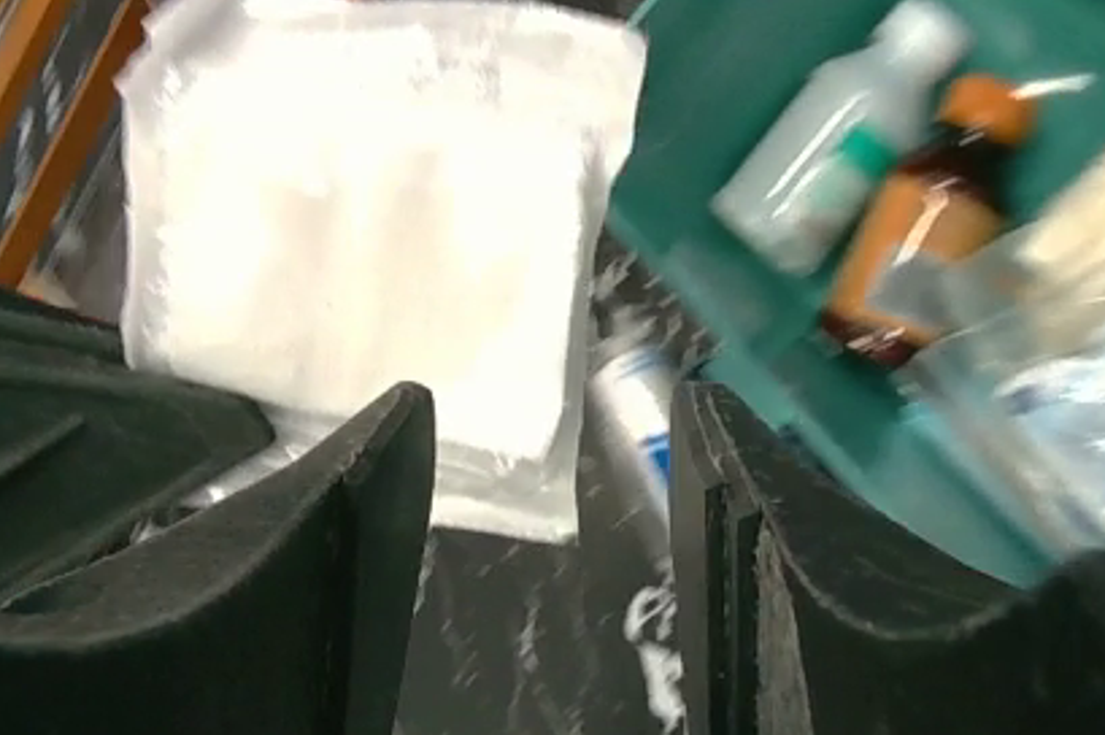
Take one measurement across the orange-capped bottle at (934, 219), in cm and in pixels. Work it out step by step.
Real size ≈ 9.9 cm
Edges: (857, 352), (1012, 86)
Apparent size = sqrt((1012 - 857)^2 + (352 - 86)^2) = 308 px
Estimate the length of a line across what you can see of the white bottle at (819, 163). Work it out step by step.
Real size ≈ 10.4 cm
Edges: (752, 248), (945, 8)
Apparent size = sqrt((945 - 752)^2 + (248 - 8)^2) = 308 px
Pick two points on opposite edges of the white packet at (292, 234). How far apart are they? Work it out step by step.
Real size ≈ 8.7 cm
Edges: (130, 210), (587, 279)
Apparent size = sqrt((587 - 130)^2 + (279 - 210)^2) = 462 px
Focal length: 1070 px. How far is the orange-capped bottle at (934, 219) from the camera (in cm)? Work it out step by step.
Distance = focal length * real size / apparent size = 1070 * 9.9 / 308 = 34.4 cm
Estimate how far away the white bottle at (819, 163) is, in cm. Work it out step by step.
Distance = focal length * real size / apparent size = 1070 * 10.4 / 308 = 36.1 cm
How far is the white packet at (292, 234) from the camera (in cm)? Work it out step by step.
Distance = focal length * real size / apparent size = 1070 * 8.7 / 462 = 20.1 cm
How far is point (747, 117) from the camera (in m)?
0.380
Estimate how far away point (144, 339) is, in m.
0.208
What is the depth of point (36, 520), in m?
0.209
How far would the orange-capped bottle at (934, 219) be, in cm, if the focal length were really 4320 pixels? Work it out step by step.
Distance = focal length * real size / apparent size = 4320 * 9.9 / 308 = 138.9 cm
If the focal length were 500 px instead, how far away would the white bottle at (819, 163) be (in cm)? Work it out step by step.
Distance = focal length * real size / apparent size = 500 * 10.4 / 308 = 16.9 cm
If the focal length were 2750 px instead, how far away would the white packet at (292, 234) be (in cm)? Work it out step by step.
Distance = focal length * real size / apparent size = 2750 * 8.7 / 462 = 51.8 cm
